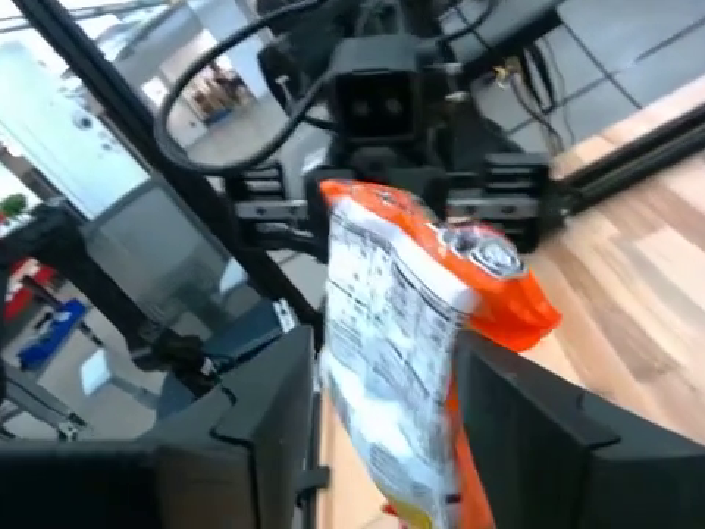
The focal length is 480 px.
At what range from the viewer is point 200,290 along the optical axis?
5.846 feet

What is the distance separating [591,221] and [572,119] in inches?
94.41

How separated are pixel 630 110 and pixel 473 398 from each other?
284.6cm

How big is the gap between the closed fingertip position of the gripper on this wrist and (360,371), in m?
0.037

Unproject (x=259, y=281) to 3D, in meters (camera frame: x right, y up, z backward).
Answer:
(-0.144, -0.026, -0.732)

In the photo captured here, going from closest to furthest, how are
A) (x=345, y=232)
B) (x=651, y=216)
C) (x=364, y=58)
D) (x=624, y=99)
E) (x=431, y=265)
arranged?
(x=431, y=265), (x=345, y=232), (x=364, y=58), (x=651, y=216), (x=624, y=99)

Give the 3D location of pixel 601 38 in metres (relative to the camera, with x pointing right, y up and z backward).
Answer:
(1.727, 1.565, -3.337)

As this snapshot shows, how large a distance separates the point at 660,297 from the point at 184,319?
1.640m

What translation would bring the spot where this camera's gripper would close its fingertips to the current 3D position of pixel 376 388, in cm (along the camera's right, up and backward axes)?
(-0.1, -1.6, -2.8)

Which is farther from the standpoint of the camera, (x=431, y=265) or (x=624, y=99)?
(x=624, y=99)

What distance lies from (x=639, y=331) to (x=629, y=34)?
3433 millimetres

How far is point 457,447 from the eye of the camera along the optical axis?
0.389 ft

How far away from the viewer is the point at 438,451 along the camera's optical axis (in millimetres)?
119

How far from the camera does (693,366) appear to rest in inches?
17.06

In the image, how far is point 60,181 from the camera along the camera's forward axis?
395.8 centimetres

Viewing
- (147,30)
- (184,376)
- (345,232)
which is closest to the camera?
(345,232)

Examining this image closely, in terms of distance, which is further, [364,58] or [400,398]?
[364,58]

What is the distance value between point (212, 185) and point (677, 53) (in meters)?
2.967

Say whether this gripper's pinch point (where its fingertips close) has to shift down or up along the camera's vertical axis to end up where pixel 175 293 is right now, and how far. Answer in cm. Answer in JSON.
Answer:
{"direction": "down", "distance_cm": 8.8}

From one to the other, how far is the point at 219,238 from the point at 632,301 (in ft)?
1.738

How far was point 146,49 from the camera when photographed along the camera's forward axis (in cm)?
458.0

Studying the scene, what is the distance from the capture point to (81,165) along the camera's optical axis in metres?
3.972

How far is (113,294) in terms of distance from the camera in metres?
0.769

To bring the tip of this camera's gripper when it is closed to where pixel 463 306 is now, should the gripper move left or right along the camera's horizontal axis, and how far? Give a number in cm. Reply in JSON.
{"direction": "right", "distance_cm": 1.8}

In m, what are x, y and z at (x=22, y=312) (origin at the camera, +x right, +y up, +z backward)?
(-2.491, -0.360, -3.512)

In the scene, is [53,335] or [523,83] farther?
[53,335]

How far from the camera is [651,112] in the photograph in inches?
29.57
